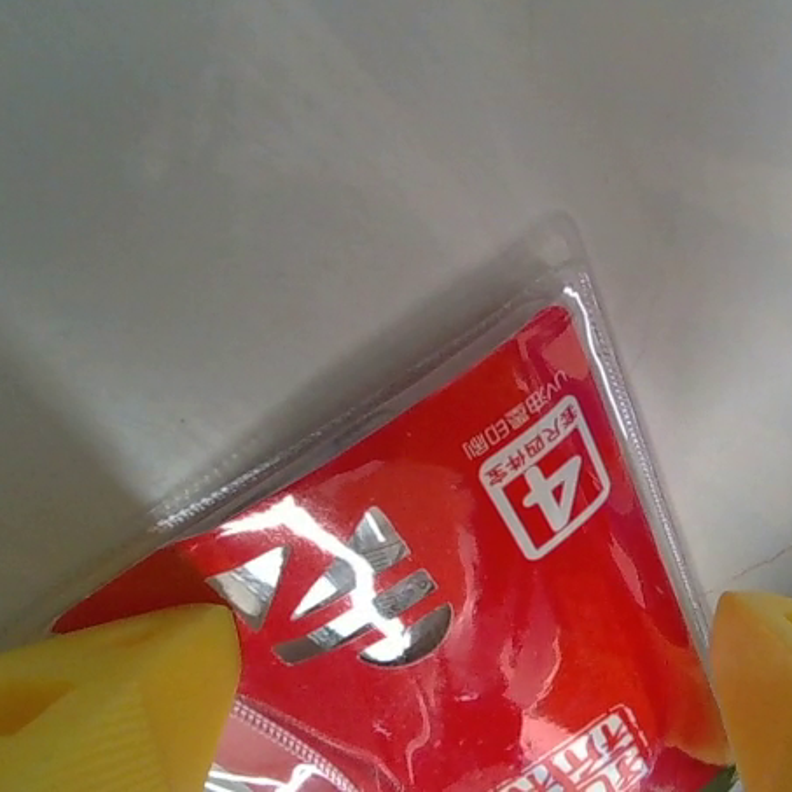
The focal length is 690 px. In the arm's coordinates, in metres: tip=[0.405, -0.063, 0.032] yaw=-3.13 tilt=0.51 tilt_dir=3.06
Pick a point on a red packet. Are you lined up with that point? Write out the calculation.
Red packet: pixel (451, 598)
Where the gripper would land: (447, 600)
Gap right in the picture ≈ 0.000 m
Gap up in the picture ≈ 0.000 m
Picture right, in the arm's axes = (cos(yaw), sin(yaw)) = (cos(-3.13), sin(-3.13)) = (-1.000, -0.012)
Picture up, in the arm's axes = (-sin(yaw), cos(yaw)) = (0.012, -1.000)
Move = gap right * picture right + gap up * picture up = 0.000 * (-1.000, -0.012) + 0.000 * (0.012, -1.000) = (0.000, 0.000) m
Goal = tip + move = (0.405, -0.063) + (0.000, 0.000) = (0.405, -0.063) m
Length of the move = sqrt(0.000^2 + 0.000^2) = 0.000 m
Lined up (within 0.02 m)? 0.000 < 0.02, so yes
